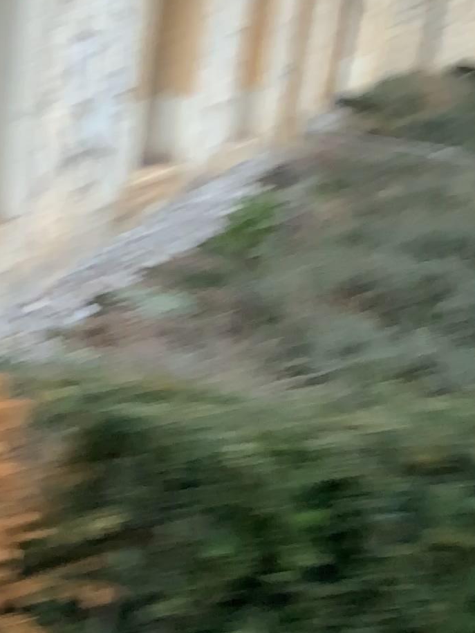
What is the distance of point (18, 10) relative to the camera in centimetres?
443

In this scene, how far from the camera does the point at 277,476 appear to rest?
154 cm

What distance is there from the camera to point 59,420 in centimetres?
171

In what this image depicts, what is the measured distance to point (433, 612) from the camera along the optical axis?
162cm

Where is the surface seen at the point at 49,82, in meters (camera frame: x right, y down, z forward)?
(-0.79, -0.98, 4.55)

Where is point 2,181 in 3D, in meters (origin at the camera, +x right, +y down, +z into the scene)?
(-0.99, -0.57, 4.57)

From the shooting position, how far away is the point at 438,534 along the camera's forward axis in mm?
1597

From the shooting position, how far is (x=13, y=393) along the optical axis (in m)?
1.70

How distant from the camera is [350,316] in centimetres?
424

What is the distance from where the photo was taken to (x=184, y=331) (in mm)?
3888

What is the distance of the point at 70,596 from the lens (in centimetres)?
178
